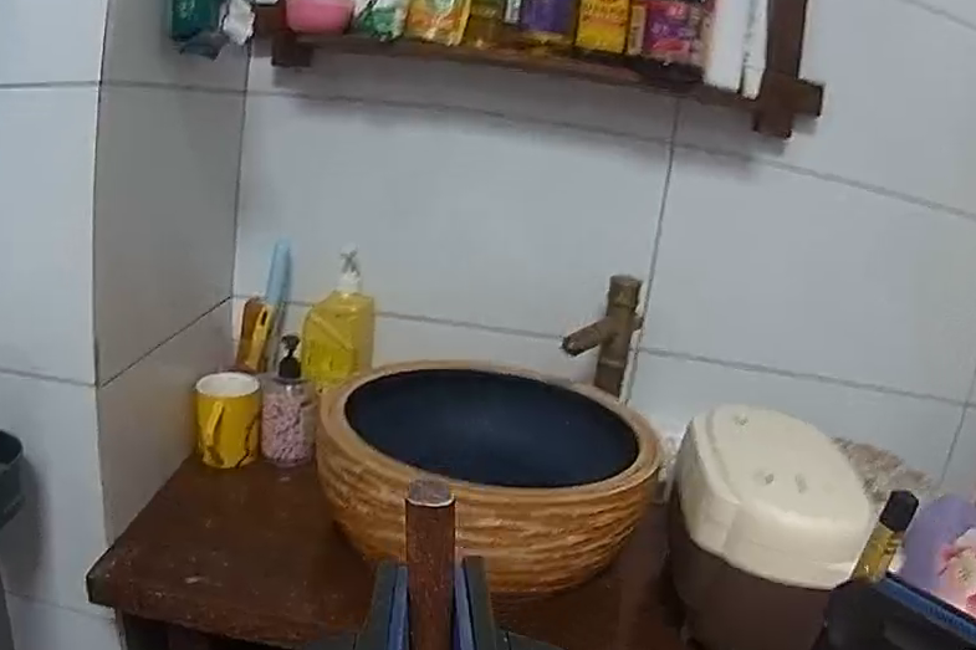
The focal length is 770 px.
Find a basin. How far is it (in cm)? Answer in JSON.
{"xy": [556, 521], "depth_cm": 68.2}
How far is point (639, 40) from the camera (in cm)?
82.2
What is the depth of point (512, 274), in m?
1.036
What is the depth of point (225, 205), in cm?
99.5
